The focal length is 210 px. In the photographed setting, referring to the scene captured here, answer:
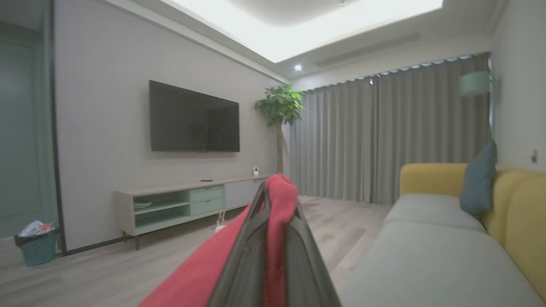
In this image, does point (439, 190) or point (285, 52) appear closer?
point (439, 190)

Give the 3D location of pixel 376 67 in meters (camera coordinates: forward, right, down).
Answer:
(3.329, 1.674, -1.656)

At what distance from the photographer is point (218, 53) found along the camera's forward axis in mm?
2874

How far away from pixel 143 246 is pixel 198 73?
82.35 inches

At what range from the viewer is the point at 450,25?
2514 millimetres

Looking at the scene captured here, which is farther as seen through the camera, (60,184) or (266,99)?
(266,99)

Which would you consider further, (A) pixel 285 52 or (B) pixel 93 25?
(A) pixel 285 52

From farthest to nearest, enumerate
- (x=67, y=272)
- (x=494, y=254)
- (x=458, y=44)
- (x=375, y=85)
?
(x=375, y=85)
(x=458, y=44)
(x=67, y=272)
(x=494, y=254)

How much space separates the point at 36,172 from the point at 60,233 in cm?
56.3

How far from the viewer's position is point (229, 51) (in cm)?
299.5

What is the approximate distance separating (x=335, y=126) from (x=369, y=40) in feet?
4.643

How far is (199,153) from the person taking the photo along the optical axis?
2716 mm

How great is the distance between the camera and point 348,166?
376.1 centimetres

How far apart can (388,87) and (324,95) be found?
1.092 meters

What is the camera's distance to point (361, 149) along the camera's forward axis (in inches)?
142.31

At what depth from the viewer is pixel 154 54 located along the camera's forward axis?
2228mm

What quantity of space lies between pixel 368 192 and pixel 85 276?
11.847 feet

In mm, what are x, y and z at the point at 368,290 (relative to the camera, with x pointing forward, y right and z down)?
(667, 309, 387)

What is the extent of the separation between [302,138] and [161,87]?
2.765 m

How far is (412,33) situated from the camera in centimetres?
274.6

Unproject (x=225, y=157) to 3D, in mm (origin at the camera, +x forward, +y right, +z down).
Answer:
(3057, -682, -183)

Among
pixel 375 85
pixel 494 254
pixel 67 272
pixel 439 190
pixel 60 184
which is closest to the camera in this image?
pixel 494 254

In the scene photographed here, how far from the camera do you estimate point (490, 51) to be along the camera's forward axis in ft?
8.297
